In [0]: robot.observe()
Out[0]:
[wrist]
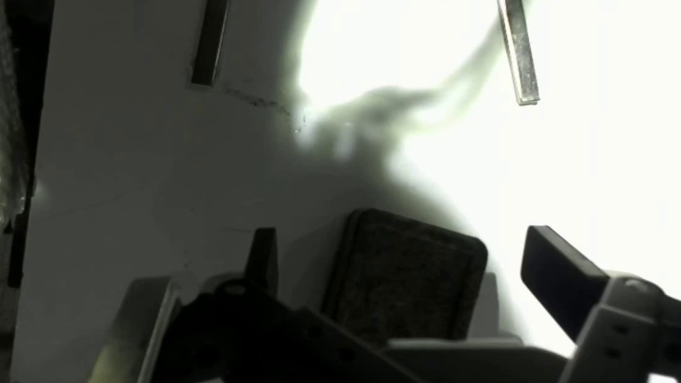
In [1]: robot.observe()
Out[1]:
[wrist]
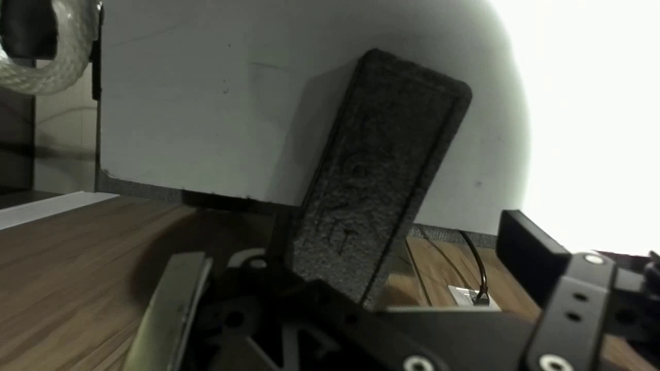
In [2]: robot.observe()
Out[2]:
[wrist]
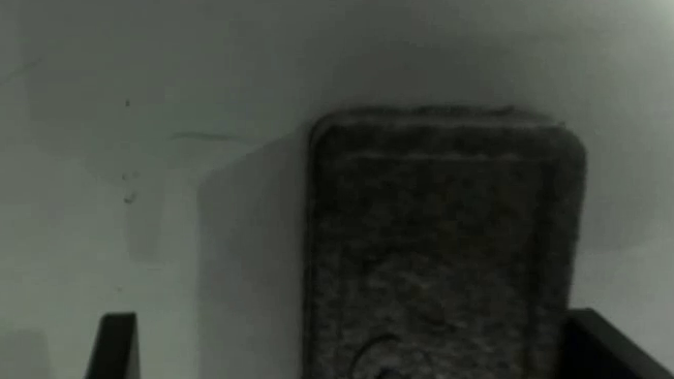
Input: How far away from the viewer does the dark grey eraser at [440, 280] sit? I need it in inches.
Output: 5.9 inches
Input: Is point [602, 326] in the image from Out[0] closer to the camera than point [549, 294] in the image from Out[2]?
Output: yes
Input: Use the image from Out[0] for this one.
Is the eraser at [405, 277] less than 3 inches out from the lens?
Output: no
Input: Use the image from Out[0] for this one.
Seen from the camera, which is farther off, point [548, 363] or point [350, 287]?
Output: point [350, 287]
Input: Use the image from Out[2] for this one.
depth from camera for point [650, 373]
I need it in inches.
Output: 5.4 inches
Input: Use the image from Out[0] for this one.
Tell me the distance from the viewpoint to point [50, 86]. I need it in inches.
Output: 7.9 inches
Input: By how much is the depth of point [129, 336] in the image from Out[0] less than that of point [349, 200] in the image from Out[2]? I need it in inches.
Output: 2.2 inches
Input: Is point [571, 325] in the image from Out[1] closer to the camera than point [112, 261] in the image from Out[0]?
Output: yes
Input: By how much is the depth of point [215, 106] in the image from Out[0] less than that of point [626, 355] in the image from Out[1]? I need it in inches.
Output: 15.5 inches
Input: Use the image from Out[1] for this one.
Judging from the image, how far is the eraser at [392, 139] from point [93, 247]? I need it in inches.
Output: 32.0 inches
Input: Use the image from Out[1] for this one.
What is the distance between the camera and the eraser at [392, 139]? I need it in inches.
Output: 6.4 inches
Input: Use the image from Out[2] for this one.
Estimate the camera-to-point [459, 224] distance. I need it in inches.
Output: 5.9 inches
